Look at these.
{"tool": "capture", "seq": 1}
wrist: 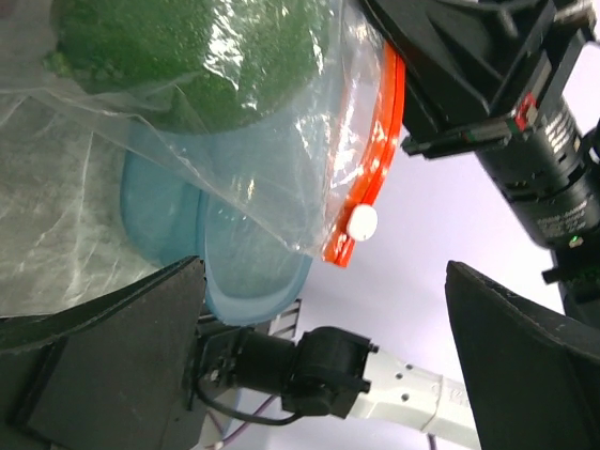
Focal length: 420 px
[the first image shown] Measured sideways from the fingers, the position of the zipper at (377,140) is 20 mm right.
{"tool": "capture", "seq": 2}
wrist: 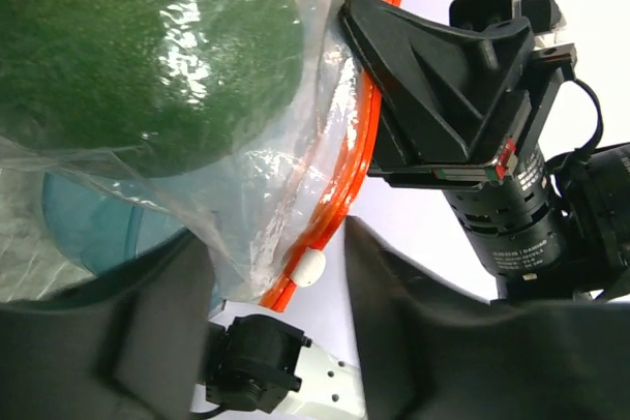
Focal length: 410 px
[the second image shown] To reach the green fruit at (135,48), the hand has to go left.
